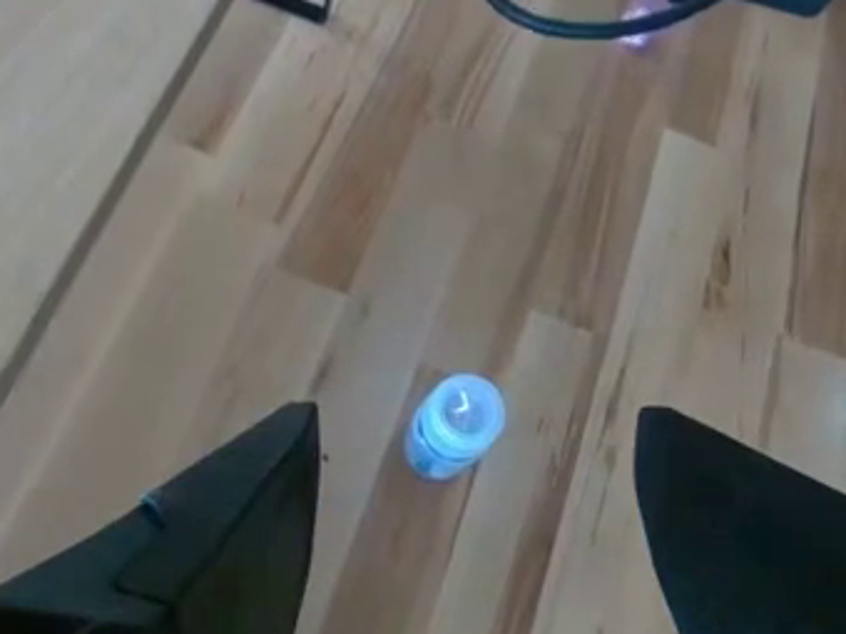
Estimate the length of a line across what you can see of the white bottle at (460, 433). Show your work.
Real size ~ 3.1 cm
Endpoints: (426, 400), (481, 454)
Size in pixels = sqrt((481 - 426)**2 + (454 - 400)**2) = 77 px
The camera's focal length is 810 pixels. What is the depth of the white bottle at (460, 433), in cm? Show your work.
Depth = focal length * real size / size in pixels = 810 * 3.1 / 77 = 32.6 cm
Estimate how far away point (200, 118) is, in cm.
41.8
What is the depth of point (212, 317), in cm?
38.1
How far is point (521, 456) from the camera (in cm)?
38.3
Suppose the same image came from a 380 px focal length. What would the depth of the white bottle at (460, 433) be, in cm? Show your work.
Depth = focal length * real size / size in pixels = 380 * 3.1 / 77 = 15.3 cm
